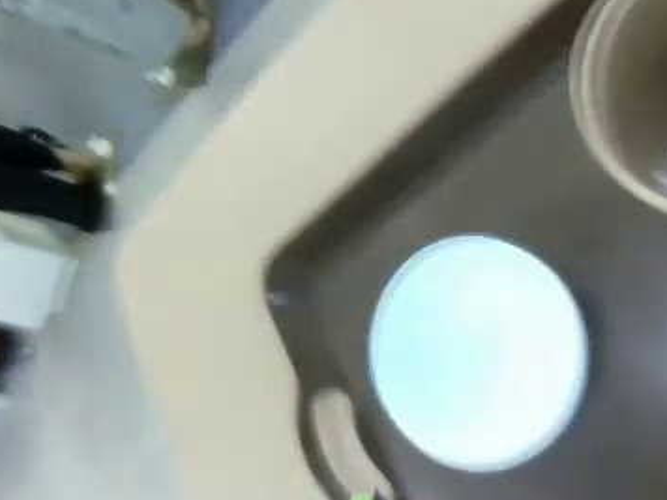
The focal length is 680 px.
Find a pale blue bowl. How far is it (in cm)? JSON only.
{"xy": [478, 351], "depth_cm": 34.7}
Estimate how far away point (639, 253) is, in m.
0.33
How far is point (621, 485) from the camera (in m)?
0.32
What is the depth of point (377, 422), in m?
0.36
